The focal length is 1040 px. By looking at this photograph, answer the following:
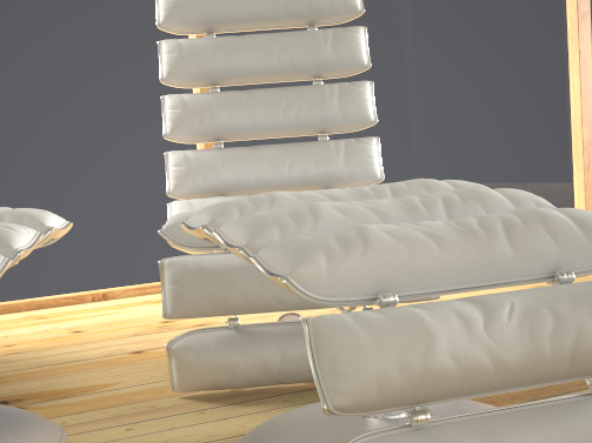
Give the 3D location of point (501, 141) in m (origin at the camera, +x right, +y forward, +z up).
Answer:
(0.89, 4.62, 0.35)

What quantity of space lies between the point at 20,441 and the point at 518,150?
3.30 meters

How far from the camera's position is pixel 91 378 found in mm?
2413

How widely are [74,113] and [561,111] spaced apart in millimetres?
2272

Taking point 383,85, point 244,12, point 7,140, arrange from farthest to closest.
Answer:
point 383,85, point 7,140, point 244,12

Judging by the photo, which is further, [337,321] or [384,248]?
[384,248]

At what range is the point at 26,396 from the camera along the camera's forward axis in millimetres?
2270

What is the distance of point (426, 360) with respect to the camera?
1.29 m

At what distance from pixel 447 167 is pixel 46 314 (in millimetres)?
1873

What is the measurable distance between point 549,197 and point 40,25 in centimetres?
240

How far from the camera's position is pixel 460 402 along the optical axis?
5.92 feet

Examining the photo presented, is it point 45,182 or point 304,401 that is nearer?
point 304,401

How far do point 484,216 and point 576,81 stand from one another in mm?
3496

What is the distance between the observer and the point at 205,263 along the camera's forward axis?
82.5 inches

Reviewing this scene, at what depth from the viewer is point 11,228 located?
5.70 feet

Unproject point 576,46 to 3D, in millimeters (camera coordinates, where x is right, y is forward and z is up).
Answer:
(1256, 4807, 788)

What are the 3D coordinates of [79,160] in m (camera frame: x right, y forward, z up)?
(-0.77, 3.68, 0.22)

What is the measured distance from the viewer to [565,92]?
4789 mm

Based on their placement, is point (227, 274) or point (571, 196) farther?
point (571, 196)

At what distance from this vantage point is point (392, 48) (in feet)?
14.2

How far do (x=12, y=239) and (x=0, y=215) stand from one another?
19 cm

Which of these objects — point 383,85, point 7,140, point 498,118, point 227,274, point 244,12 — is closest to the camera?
point 227,274

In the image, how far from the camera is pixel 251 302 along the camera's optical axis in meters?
2.09
